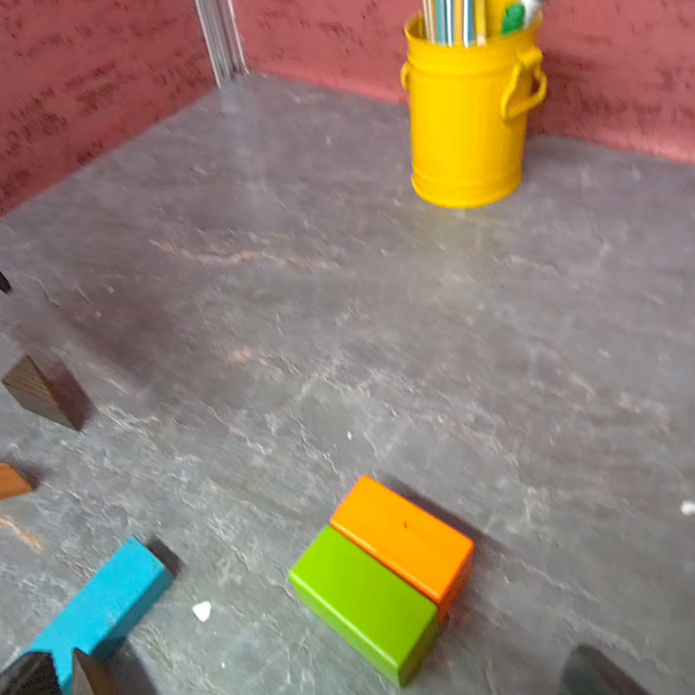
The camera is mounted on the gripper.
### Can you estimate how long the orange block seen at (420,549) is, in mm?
~62 millimetres

